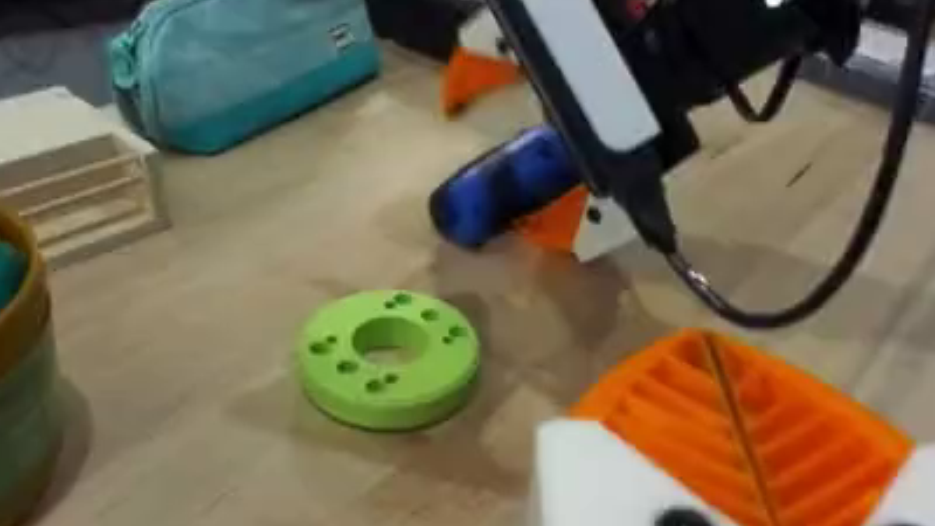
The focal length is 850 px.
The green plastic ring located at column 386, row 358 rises 2 cm from the table.
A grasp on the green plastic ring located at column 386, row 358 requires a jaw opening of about 8 cm.
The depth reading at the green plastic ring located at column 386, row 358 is 43 cm.
